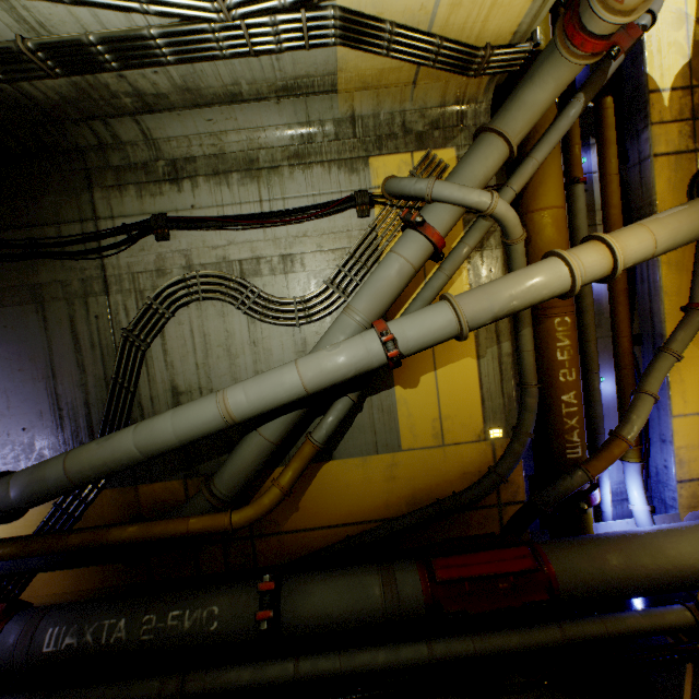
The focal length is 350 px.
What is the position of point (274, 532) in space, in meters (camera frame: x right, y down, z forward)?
(-1.17, 2.87, 5.48)

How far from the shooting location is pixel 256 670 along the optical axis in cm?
389

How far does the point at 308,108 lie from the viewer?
16.2 feet

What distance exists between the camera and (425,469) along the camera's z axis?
216 inches

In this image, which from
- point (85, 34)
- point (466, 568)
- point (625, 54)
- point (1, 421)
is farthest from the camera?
point (1, 421)

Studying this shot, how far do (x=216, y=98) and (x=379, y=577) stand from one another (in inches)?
258

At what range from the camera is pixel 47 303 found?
17.2 ft

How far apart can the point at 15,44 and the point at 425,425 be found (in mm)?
6406

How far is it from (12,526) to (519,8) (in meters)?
9.67

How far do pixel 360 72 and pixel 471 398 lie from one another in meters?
4.72

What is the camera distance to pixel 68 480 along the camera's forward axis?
416 cm

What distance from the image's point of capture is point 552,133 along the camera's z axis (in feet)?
16.0

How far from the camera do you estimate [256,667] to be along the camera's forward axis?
3914mm

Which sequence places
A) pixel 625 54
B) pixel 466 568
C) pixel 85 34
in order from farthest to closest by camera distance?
pixel 625 54 > pixel 466 568 > pixel 85 34

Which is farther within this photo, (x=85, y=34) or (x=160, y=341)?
(x=160, y=341)

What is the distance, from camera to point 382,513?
18.0 ft

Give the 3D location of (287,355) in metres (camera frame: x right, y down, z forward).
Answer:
(-0.94, 0.09, 5.34)

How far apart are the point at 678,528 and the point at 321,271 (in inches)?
237

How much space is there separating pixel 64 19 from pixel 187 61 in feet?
3.44

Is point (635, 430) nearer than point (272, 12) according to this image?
No

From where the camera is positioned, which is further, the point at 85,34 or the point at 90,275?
the point at 90,275

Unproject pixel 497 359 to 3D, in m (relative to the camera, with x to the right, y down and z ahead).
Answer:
(2.29, 0.16, 5.41)

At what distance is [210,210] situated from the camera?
5211 millimetres
